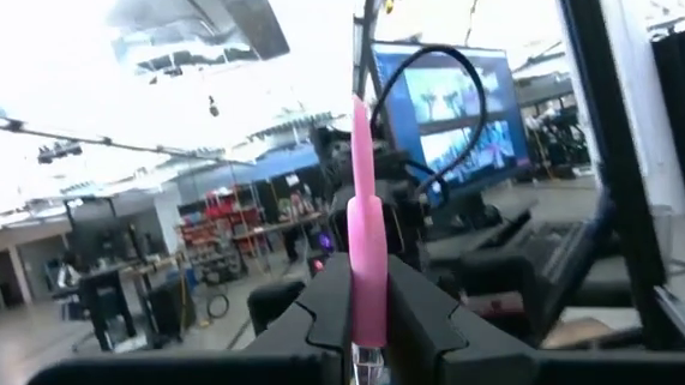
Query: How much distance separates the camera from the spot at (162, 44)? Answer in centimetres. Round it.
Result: 395 cm.
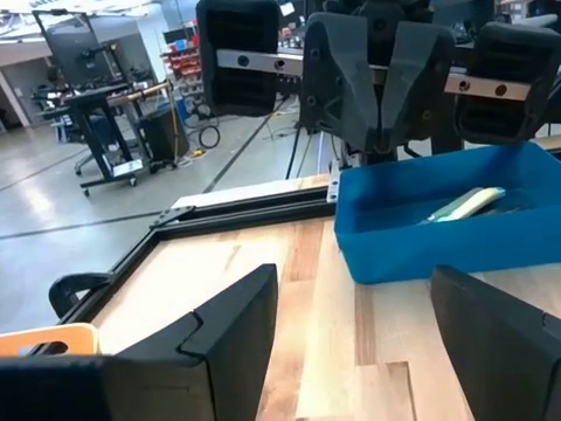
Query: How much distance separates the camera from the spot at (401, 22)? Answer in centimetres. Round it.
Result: 18 cm.
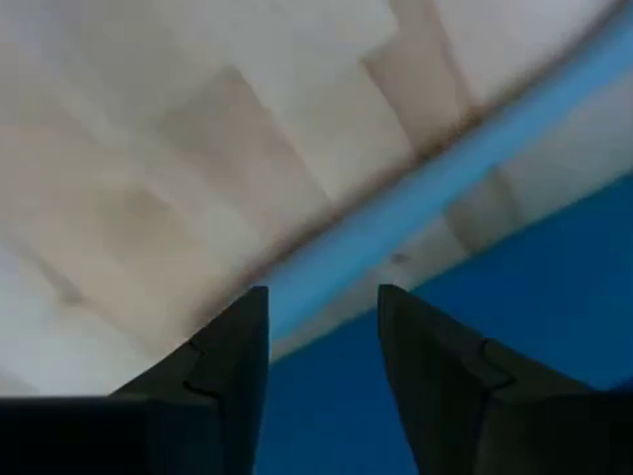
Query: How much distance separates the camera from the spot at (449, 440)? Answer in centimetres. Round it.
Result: 7 cm.
